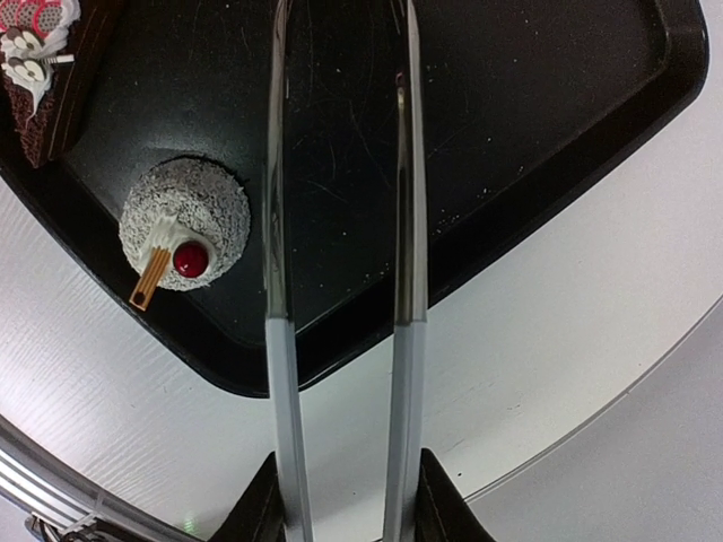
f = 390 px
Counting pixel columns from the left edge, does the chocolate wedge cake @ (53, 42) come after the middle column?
No
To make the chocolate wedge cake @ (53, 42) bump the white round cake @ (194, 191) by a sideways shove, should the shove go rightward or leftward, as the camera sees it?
Rightward
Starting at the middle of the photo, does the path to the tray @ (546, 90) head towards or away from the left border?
Away from
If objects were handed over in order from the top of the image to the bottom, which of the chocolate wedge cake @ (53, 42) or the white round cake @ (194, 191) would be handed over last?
The white round cake
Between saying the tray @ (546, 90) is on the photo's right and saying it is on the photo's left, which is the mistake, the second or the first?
The second
